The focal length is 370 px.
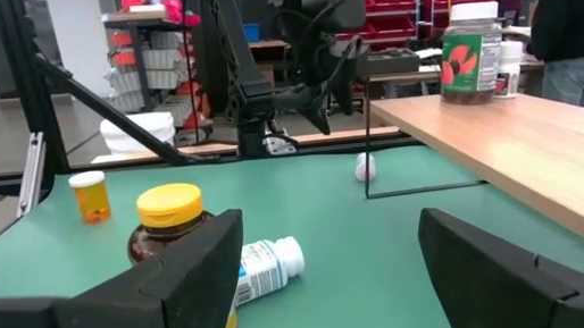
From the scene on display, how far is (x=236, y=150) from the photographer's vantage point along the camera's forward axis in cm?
74.7

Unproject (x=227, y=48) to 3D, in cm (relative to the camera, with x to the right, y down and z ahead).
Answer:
(-11.6, -20.9, 66.1)

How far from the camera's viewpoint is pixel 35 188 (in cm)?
60.6

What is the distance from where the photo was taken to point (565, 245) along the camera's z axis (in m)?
0.410

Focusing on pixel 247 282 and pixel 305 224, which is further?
pixel 305 224

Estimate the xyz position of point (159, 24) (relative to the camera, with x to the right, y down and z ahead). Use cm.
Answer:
(-94.8, -100.1, 261.2)

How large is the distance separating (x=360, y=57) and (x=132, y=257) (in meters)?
0.379

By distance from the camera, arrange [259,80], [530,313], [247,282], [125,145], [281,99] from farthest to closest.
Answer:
1. [125,145]
2. [259,80]
3. [281,99]
4. [247,282]
5. [530,313]

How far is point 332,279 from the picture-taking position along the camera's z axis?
0.381 meters

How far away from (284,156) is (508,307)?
666 mm

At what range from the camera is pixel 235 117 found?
69.5cm

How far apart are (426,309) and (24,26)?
70.1 centimetres

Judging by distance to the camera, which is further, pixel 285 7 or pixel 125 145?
pixel 125 145

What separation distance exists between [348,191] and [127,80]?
2401 millimetres

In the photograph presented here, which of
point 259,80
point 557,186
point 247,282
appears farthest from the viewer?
point 259,80

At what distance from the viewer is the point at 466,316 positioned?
82 millimetres

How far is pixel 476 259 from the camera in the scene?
78 mm

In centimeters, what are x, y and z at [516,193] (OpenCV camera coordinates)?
(14.5, 1.9, 23.4)

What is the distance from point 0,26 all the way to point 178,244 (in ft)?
2.295

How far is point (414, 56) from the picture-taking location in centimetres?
236.4

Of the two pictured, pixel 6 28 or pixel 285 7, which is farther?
pixel 6 28

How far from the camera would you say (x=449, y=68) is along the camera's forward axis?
44.0 centimetres

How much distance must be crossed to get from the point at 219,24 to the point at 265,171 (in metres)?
0.279
